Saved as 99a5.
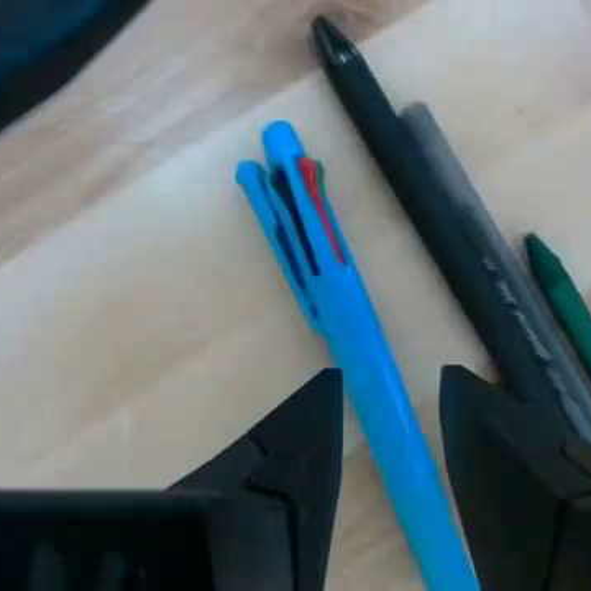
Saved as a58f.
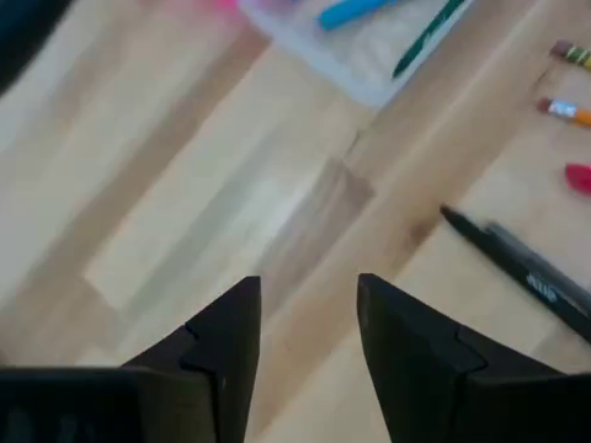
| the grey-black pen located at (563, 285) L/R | right |
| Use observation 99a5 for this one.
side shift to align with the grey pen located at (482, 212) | right: 1 inch |
